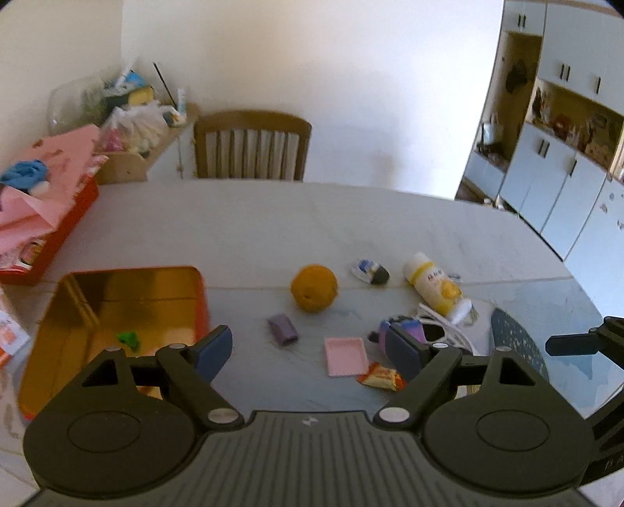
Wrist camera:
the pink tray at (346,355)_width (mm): 46
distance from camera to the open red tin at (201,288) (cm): 27.4
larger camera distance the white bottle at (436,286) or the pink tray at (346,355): white bottle
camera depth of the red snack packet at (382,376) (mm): 270
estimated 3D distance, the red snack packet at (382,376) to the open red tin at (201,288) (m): 0.201
